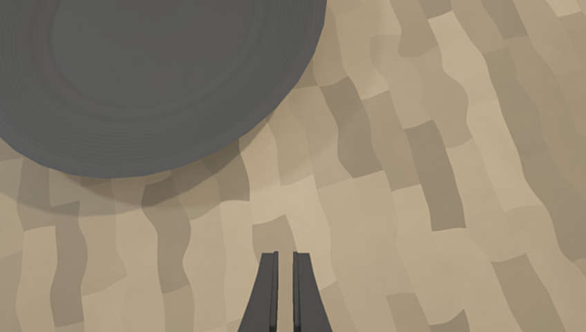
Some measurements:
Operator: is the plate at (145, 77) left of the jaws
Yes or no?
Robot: Yes
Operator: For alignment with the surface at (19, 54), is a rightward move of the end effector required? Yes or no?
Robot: No
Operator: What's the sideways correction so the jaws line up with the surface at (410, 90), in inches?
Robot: 3.3 right
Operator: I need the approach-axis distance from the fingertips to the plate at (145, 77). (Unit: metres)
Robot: 0.170
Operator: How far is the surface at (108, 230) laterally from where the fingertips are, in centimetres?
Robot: 11.3 left
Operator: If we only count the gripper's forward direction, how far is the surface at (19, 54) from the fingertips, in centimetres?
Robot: 18.7
